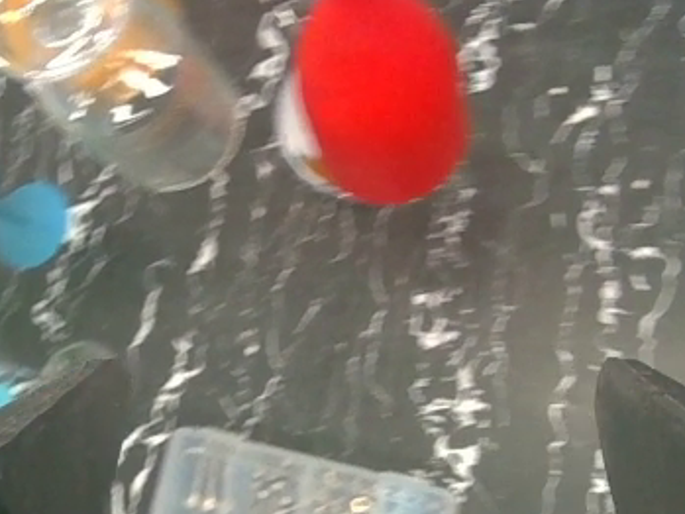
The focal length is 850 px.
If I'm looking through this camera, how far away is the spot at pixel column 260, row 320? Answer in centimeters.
around 63.2 cm
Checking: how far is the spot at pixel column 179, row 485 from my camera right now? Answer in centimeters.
around 57.9 cm
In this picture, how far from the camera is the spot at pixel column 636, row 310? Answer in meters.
around 0.548 m
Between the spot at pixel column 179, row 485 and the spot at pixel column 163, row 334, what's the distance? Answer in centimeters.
around 12.5 cm
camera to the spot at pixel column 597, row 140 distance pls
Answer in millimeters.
around 584 mm
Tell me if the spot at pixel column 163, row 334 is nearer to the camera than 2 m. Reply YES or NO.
YES
